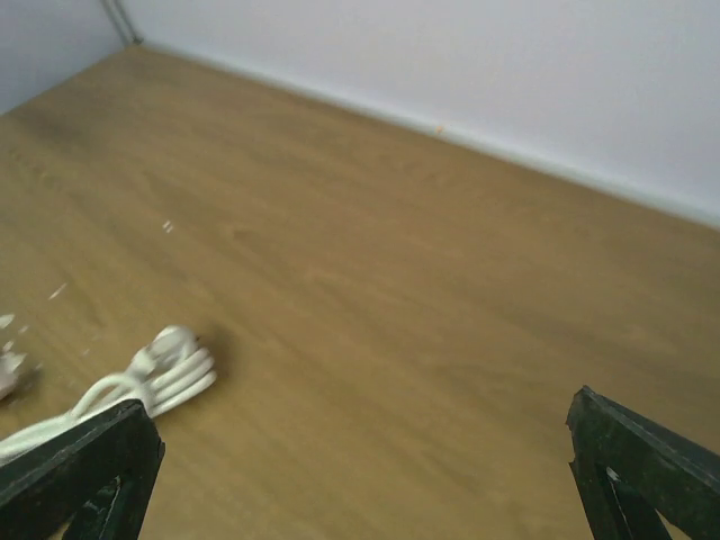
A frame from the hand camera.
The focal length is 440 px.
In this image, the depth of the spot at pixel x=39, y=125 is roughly 25.3 inches.
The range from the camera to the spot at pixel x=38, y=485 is 2.4 inches.
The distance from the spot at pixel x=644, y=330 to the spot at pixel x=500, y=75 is 10.6 inches.
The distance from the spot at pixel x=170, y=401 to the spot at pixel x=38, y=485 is 10.5 inches.
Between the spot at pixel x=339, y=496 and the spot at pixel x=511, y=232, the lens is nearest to the spot at pixel x=339, y=496.
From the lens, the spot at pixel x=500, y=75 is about 17.0 inches away.
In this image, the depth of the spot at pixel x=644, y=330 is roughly 12.8 inches.
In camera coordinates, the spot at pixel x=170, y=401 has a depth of 12.1 inches.
